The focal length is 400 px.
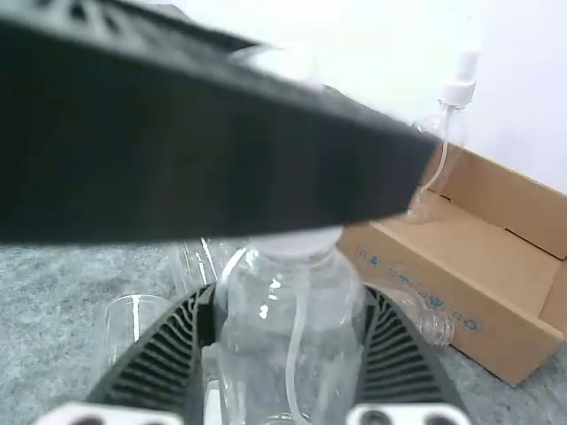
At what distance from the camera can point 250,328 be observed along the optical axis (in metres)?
0.11

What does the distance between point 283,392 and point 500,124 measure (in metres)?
0.41

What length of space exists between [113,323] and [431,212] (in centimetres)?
27.7

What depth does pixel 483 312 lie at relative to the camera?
0.23 meters

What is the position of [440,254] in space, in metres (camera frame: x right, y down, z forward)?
(0.123, 0.034, 0.331)

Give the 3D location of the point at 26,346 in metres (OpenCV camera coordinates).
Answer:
(-0.149, 0.075, 0.223)

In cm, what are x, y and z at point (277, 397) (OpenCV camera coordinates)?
(-0.4, 5.4, 11.8)

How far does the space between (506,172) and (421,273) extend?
155mm

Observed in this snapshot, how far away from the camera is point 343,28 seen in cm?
50.2

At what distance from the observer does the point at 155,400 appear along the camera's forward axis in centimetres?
7.9

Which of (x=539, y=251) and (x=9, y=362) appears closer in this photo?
(x=9, y=362)

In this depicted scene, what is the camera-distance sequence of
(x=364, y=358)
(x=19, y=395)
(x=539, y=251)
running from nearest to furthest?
1. (x=364, y=358)
2. (x=19, y=395)
3. (x=539, y=251)

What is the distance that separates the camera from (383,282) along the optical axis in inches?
10.78

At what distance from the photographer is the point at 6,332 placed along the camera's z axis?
0.23 meters

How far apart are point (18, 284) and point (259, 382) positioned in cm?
20.9

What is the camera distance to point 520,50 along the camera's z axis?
39.2 centimetres

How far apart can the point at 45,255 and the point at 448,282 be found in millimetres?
261

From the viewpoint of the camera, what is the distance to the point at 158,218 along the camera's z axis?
61 mm

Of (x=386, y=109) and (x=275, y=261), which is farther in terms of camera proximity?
(x=386, y=109)

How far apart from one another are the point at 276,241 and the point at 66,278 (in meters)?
0.22

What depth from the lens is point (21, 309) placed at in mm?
238

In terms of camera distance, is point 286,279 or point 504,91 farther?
point 504,91

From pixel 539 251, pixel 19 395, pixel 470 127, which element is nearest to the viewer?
pixel 19 395
